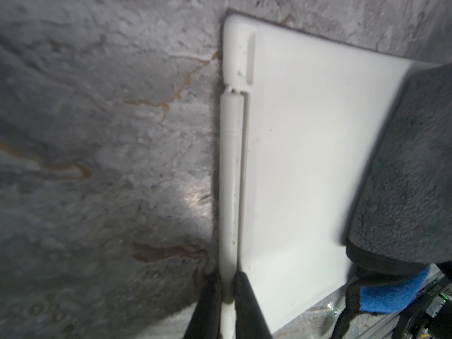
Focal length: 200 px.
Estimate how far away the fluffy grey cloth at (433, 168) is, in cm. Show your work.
Physical size: about 9.8 cm
Opposite edges: (433, 68), (433, 262)
Size in pixels = 262 - 68 = 194 px
Distance = focal length * physical size / size in pixels = 200 * 9.8 / 194 = 10.1 cm
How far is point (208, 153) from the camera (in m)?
0.07
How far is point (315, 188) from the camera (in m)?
0.10
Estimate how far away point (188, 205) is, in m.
0.07
